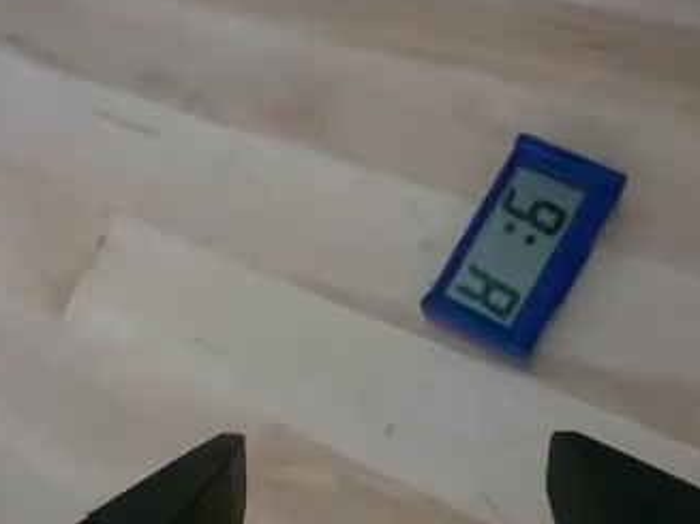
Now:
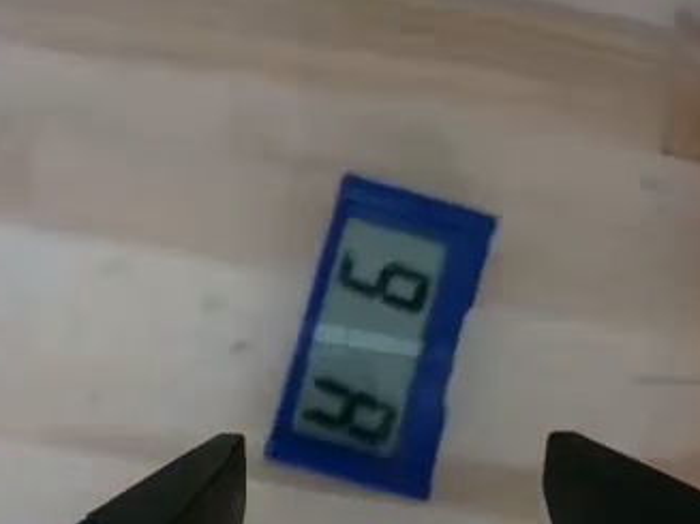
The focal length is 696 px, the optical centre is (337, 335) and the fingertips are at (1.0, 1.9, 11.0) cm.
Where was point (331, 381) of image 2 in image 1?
[479, 269]
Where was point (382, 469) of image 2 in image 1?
[501, 335]
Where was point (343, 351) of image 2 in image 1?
[493, 252]
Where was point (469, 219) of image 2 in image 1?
[605, 175]
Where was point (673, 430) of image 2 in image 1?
out of view
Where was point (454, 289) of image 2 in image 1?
[583, 224]
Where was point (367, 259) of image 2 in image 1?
[525, 194]
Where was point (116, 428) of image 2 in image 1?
[333, 282]
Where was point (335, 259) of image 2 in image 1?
[503, 191]
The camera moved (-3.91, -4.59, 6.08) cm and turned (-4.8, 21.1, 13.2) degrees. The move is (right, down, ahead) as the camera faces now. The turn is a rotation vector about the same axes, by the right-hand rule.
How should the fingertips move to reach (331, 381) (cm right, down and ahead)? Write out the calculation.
In image 1: (479, 269)
Lens distortion: small
Corrected for the turn = (479, 269) rotated by (4.8, -21.1, -13.2) degrees = (196, 208)
Parallax in y = 208 − 381 = -173 px
Pixels from centre = 208 − 335 = -127 px
Depth = (focal length × move down − pixels from centre × move ahead) / parallax = (696 × (-4.59) − (-127) × 6.08) / (-173) = (-3194.64 − (-772.16)) / (-173) = -2422.48 / (-173) = 14.0 cm
Right of the camera = (x − centre x) × depth / focal length = (331 − 337) × 14.0 / 696 = -0.1 cm
Down from the camera = (y − centre y) × depth / focal length = (381 − 335) × 14.0 / 696 = 0.9 cm
From the fingertips = (right, down, depth) − fingertips = (-0.1, 0.9, 14.0) − (1.0, 1.9, 11.0) = (-1.1, -1.0, 3.0) cm
If I closed now, would that point be between the fingertips? no
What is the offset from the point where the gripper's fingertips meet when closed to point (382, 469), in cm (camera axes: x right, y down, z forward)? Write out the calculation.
In image 1: (501, 335)
Lens distortion: small
Corrected for the turn = (501, 335) rotated by (4.8, -21.1, -13.2) degrees = (232, 269)
Parallax in y = 269 − 469 = -200 px
Pixels from centre = 269 − 335 = -66 px
Depth = (focal length × move down − pixels from centre × move ahead) / parallax = (696 × (-4.59) − (-66) × 6.08) / (-200) = (-3194.64 − (-401.28)) / (-200) = -2793.36 / (-200) = 14.0 cm
Right of the camera = (x − centre x) × depth / focal length = (382 − 337) × 14.0 / 696 = 0.9 cm
Down from the camera = (y − centre y) × depth / focal length = (469 − 335) × 14.0 / 696 = 2.7 cm
From the fingertips = (right, down, depth) − fingertips = (0.9, 2.7, 14.0) − (1.0, 1.9, 11.0) = (-0.1, 0.8, 3.0) cm
If I closed now, would that point be between the fingertips? no
